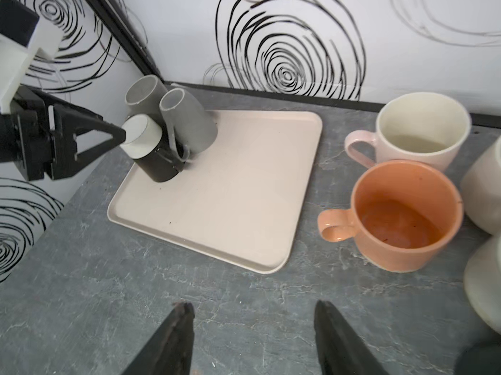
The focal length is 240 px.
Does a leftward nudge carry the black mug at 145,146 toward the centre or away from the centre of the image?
Away from the centre.
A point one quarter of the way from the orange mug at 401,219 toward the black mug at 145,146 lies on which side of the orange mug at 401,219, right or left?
Left.
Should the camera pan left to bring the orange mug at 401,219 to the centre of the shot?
No.
